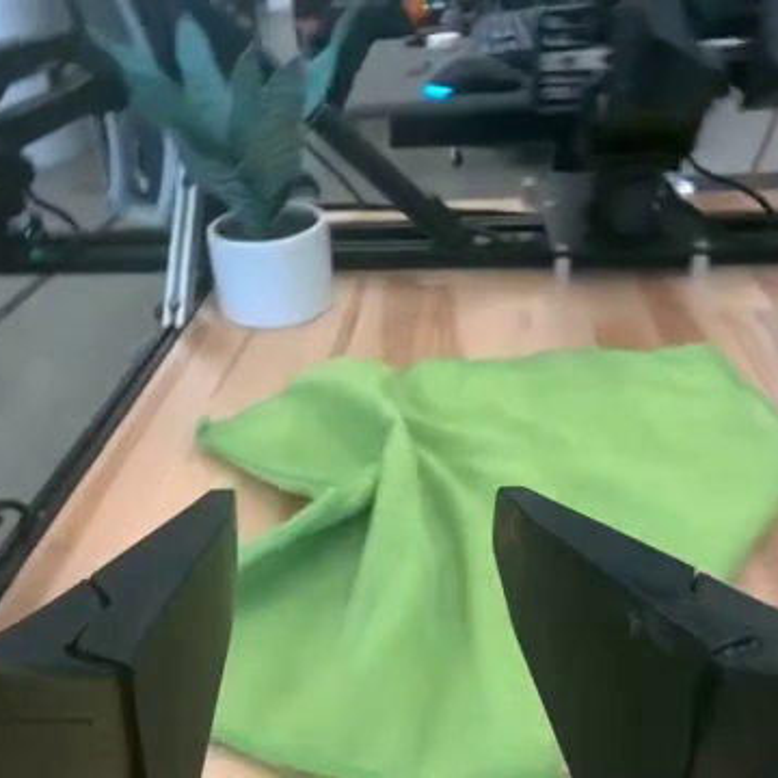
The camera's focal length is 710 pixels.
If this photo were rotated 180 degrees, would the potted plant at x=232, y=115 end up right of centre?
Answer: yes
Scanning the image from right to left, would you reach the potted plant at x=232, y=115 before or after the gripper?
Answer: after
